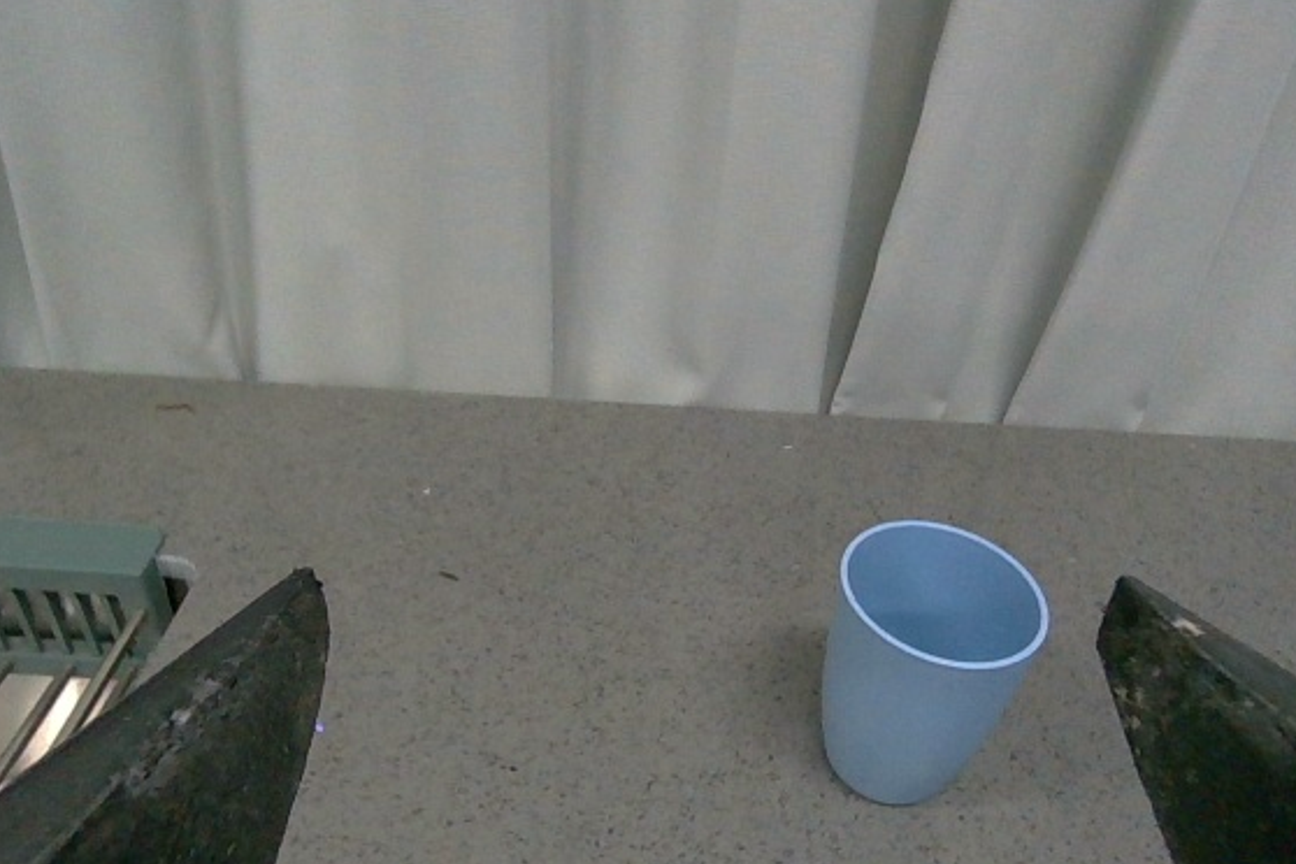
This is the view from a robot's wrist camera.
What is the true length of the blue cup, not its size in pixels?
1: 11.8 cm 2: 7.1 cm 3: 4.3 cm
1
What's the actual width across the blue cup?
1: 1.7 cm 2: 7.4 cm 3: 3.6 cm 4: 15.5 cm
2
At what distance from the camera does the pale green slatted rack appear?
1: 68.6 cm 2: 47.4 cm
2
